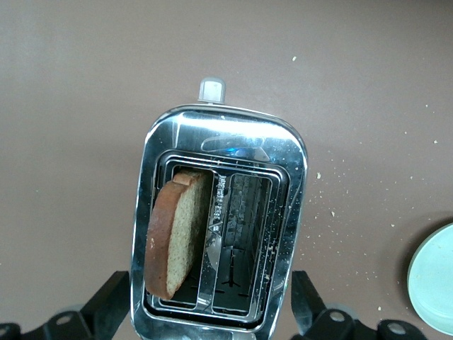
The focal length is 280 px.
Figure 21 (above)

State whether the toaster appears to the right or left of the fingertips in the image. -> Right
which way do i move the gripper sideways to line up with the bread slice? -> Left
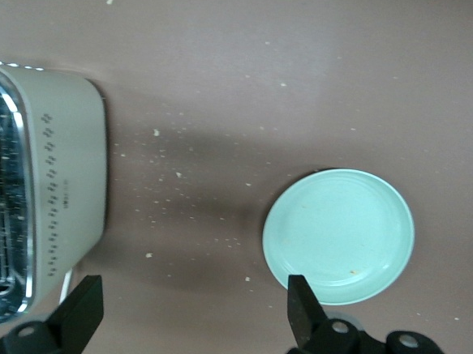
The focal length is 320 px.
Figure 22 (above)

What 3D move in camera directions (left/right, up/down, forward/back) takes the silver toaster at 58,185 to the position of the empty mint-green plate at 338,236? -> 331 millimeters to the right; 83 millimeters down; 130 millimeters forward
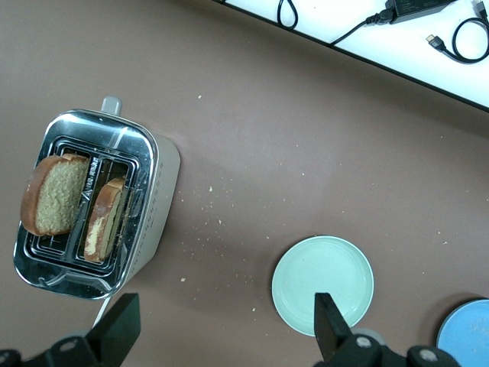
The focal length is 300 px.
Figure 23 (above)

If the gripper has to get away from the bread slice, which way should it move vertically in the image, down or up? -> Down
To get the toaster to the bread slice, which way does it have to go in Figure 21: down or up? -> Up
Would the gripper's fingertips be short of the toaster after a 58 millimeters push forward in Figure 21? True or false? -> True
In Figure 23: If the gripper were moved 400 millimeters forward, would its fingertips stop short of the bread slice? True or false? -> False
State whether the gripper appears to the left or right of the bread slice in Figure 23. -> Right
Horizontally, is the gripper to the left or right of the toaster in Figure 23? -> Right
